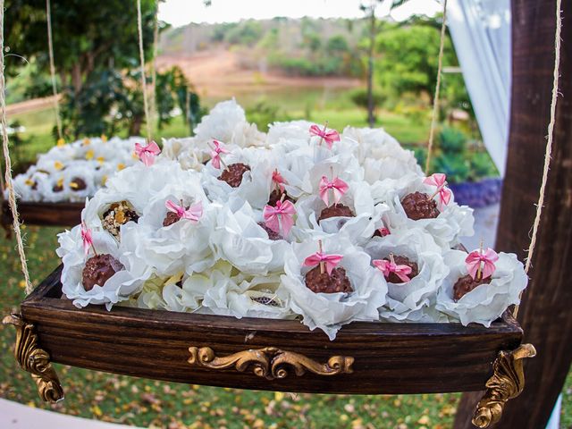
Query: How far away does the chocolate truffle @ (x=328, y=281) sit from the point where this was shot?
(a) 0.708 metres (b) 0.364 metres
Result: (a) 0.708 metres
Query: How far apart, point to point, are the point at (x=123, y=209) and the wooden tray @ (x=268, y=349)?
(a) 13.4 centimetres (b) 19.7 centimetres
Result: (b) 19.7 centimetres
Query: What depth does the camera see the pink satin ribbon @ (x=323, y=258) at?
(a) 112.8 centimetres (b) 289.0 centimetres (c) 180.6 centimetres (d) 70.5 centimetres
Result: (d) 70.5 centimetres
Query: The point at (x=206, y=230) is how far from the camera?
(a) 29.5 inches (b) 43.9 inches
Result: (a) 29.5 inches
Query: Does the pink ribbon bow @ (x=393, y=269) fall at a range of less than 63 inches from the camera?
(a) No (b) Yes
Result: (b) Yes
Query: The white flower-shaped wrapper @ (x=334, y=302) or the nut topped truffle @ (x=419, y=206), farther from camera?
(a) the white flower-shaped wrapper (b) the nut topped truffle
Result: (b) the nut topped truffle
